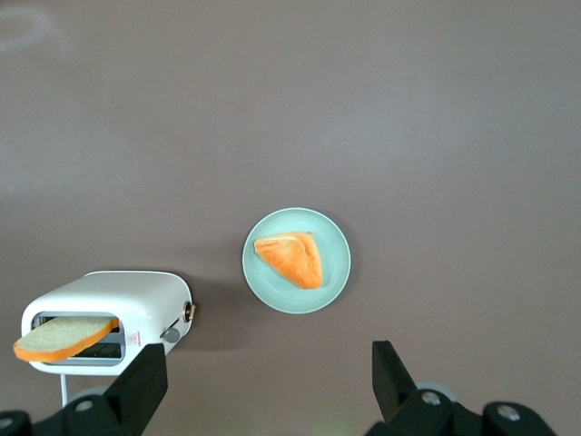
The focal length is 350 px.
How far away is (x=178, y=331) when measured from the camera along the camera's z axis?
569 mm

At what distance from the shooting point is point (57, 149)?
0.677 metres

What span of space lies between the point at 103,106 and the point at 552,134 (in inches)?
32.74

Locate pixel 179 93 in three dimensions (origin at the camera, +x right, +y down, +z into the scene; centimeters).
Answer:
(-21.5, -23.5, 65.1)

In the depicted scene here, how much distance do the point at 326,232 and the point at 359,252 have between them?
0.075 meters

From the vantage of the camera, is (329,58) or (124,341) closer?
(124,341)

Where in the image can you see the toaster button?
[171,336]

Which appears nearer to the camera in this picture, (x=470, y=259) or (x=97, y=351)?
(x=97, y=351)

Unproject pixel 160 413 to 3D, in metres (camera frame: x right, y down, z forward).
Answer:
(-0.281, 0.408, 0.726)

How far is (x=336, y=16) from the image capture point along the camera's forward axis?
0.621m

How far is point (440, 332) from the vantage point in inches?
26.43

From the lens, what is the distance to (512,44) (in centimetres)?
60.9

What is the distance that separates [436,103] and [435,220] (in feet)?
0.697

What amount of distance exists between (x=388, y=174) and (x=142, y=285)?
480 mm

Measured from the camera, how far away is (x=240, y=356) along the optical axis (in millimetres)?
701

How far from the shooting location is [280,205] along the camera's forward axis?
0.662 meters

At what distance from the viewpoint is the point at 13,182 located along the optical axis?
0.690 m

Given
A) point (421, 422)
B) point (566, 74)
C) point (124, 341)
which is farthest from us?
point (566, 74)
